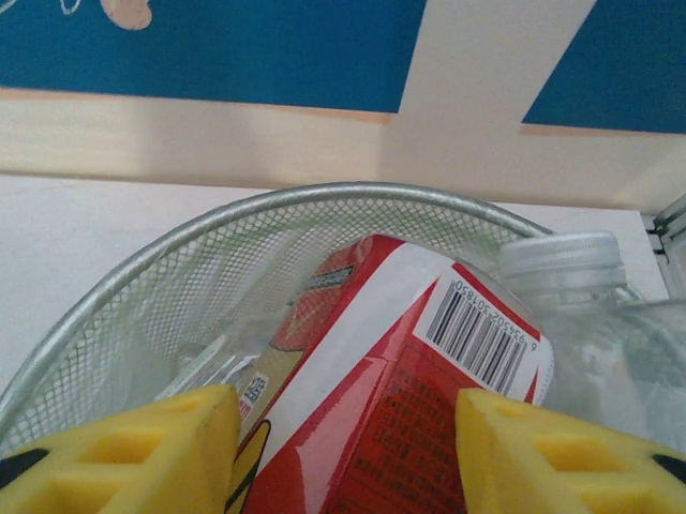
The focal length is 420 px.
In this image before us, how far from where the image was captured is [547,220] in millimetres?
520

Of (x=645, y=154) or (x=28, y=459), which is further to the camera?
(x=645, y=154)

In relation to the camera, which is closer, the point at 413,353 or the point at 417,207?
the point at 413,353

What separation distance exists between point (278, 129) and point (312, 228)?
0.277 m

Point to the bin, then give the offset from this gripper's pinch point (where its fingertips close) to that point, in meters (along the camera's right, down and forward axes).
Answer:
(323, 193), offset (-0.009, -0.061, 0.090)

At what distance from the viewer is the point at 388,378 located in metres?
0.089

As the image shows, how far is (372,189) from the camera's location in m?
0.187

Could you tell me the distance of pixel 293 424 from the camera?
0.290 feet

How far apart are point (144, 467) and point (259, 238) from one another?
0.127m

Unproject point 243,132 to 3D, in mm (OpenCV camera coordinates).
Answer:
(-101, -130, 437)

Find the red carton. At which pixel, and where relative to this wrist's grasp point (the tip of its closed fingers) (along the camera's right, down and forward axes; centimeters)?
(397,419), offset (1.0, 0.0, -0.6)

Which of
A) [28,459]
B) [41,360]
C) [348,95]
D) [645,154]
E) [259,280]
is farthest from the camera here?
[645,154]

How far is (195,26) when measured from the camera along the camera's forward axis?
0.332 meters

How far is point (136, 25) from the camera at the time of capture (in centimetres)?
33.2

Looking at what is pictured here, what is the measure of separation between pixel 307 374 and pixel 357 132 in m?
0.375

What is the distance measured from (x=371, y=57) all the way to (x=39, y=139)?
368mm

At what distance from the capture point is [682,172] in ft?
1.574

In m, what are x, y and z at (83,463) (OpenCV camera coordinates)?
(-0.038, 0.030, 0.061)

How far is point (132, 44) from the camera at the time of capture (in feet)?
1.141
